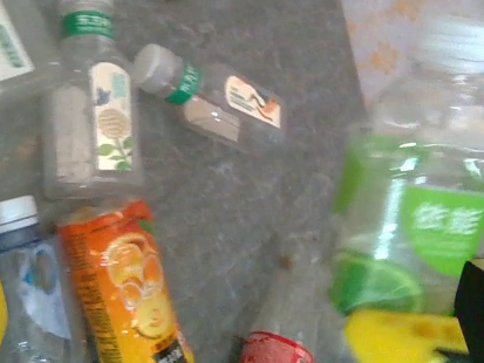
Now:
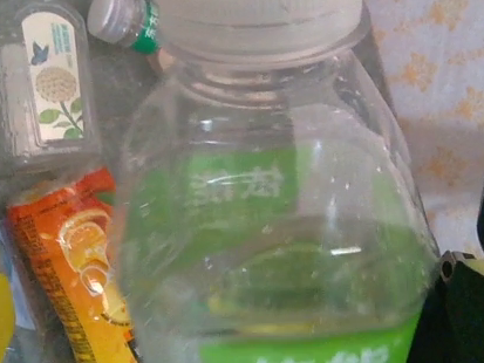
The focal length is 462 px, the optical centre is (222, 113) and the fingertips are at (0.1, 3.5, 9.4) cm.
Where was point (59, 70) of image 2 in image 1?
[116, 112]
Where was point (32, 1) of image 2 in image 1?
[98, 52]
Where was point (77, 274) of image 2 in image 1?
[118, 289]
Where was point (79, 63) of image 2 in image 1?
[131, 107]
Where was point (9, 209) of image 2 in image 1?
[62, 227]
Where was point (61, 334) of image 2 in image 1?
[93, 344]
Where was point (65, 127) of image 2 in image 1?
[117, 160]
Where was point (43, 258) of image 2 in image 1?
[89, 272]
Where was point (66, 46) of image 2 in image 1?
[122, 92]
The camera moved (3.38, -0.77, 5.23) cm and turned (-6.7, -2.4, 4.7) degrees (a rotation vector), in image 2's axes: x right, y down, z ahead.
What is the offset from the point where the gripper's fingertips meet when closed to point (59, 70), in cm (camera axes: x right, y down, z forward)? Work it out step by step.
In image 1: (116, 112)
Lens distortion: small
Without the rotation = (116, 112) rotated by (6.7, 2.4, -4.7) degrees = (134, 66)
Shift in x = 134 − 59 = 75 px
Pixels from centre = 134 − 222 = -88 px
Depth = (focal length × move right − pixels from centre × move ahead) / shift = (462 × 3.38 − (-88) × 5.23) / 75 = (1561.56 − (-460.24)) / 75 = 2021.8 / 75 = 27.0 cm
Right of the camera = (x − centre x) × depth / focal length = (59 − 222) × 27.0 / 462 = -9.5 cm
Down from the camera = (y − centre y) × depth / focal length = (70 − 113) × 27.0 / 462 = -2.5 cm
Offset = (right, down, depth) − fingertips = (-9.5, -2.5, 27.0) − (0.1, 3.5, 9.4) = (-9.6, -6.0, 17.6) cm
Between the fingers? no
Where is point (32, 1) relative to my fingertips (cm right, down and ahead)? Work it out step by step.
In image 1: (98, 52)
Lens distortion: small
Without the rotation = (98, 52) rotated by (6.7, 2.4, -4.7) degrees = (109, 7)
Shift in x = 109 − 32 = 77 px
Pixels from centre = 109 − 222 = -113 px
Depth = (focal length × move right − pixels from centre × move ahead) / shift = (462 × 3.38 − (-113) × 5.23) / 77 = (1561.56 − (-590.99)) / 77 = 2152.55 / 77 = 28.0 cm
Right of the camera = (x − centre x) × depth / focal length = (32 − 222) × 28.0 / 462 = -11.5 cm
Down from the camera = (y − centre y) × depth / focal length = (1 − 113) × 28.0 / 462 = -6.8 cm
Offset = (right, down, depth) − fingertips = (-11.5, -6.8, 28.0) − (0.1, 3.5, 9.4) = (-11.6, -10.3, 18.6) cm
Between the fingers? no
